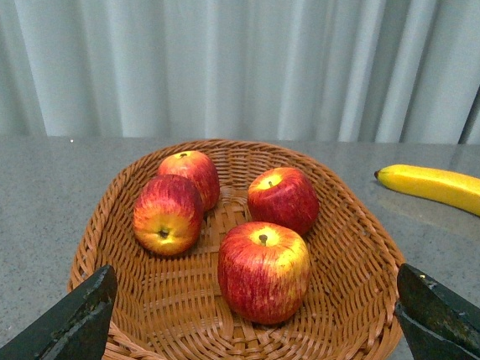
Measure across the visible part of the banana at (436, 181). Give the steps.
True span: about 4.1 cm
Opposite edges: (431, 199), (440, 170)
Apparent span = sqrt((440 - 431)^2 + (199 - 170)^2) = 30 px
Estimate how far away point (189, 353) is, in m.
0.230
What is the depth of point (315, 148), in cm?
62.4
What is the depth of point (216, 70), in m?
0.588
